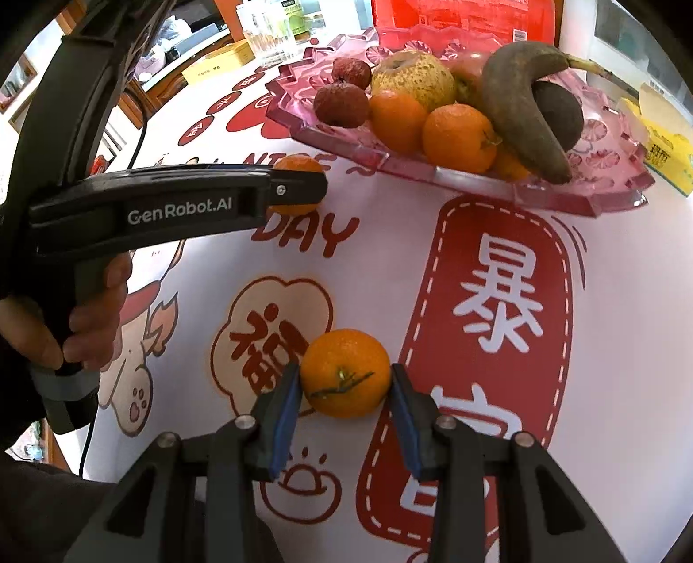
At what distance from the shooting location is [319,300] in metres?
0.149

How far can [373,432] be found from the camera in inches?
4.57

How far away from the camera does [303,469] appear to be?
0.370 feet

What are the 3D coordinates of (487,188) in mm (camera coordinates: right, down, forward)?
(48, -32, 79)

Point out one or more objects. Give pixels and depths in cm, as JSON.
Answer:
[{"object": "green stem", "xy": [344, 379], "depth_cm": 10.1}]

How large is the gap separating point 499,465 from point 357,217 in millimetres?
151

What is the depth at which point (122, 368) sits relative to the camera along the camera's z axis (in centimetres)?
15.8

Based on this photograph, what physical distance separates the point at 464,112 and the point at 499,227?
0.073m

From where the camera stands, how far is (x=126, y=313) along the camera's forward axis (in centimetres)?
17.9

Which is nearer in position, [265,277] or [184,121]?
[265,277]

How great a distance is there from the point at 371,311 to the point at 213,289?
4.19 inches

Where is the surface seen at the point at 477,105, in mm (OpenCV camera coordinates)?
(103, -141, 162)

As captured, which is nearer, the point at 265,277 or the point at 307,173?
the point at 307,173

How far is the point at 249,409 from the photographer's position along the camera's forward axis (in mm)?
131

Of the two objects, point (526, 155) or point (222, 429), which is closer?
point (222, 429)

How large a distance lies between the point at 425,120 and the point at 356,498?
0.688 ft

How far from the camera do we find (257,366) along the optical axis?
0.140 metres

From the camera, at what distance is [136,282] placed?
7.51 inches
